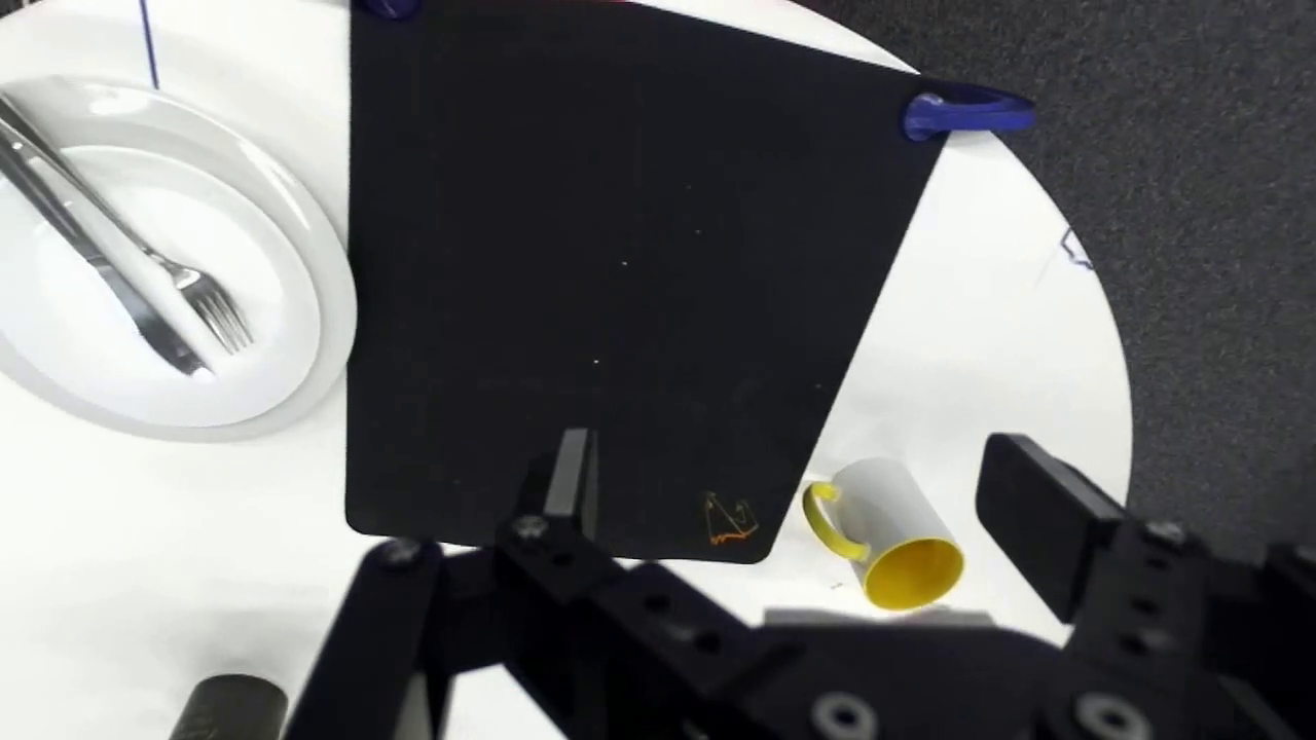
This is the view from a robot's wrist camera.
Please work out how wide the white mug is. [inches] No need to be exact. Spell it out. Three inches
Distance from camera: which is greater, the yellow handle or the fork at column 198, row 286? The yellow handle
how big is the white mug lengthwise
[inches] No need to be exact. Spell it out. Five inches
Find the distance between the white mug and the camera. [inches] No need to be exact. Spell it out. Twenty-three inches
